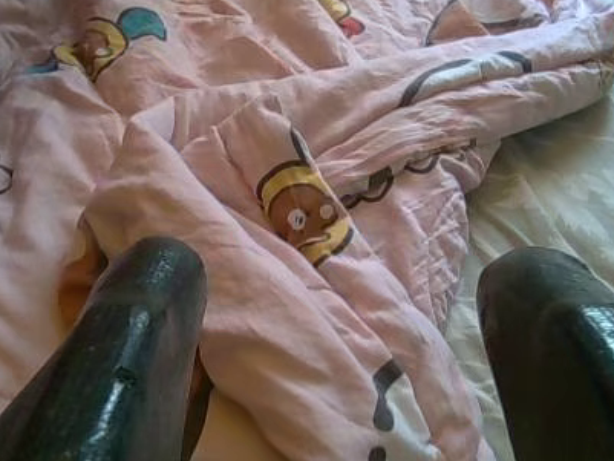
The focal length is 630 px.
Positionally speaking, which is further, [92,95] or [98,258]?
[92,95]

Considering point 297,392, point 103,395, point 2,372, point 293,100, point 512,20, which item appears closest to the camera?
point 103,395

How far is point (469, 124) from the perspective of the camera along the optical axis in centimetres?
48.3

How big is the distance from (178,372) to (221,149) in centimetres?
33.1

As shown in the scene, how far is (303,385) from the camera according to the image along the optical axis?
0.292 metres

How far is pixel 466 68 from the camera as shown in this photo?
0.513m

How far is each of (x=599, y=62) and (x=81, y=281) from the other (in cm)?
51.5

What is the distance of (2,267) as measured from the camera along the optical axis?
0.379m

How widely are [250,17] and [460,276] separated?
0.354 metres

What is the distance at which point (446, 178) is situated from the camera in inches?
17.94

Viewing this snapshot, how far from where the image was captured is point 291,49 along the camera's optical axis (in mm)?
611

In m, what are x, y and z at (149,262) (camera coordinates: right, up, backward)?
(-0.024, -0.005, -0.093)

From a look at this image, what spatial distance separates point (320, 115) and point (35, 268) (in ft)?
0.763

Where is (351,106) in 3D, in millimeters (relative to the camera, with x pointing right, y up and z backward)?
(34, 97, -491)

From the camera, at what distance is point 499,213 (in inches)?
20.19

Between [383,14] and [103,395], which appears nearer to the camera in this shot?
[103,395]

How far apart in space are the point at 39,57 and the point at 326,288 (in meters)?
0.364

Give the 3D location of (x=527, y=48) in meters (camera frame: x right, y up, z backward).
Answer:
(0.193, 0.159, -0.550)

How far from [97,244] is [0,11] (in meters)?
0.322

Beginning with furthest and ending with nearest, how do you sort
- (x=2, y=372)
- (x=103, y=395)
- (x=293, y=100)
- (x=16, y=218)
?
(x=293, y=100), (x=16, y=218), (x=2, y=372), (x=103, y=395)

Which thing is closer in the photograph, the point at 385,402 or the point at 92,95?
the point at 385,402

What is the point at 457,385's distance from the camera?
33.2 cm

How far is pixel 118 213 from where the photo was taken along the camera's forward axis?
357 mm
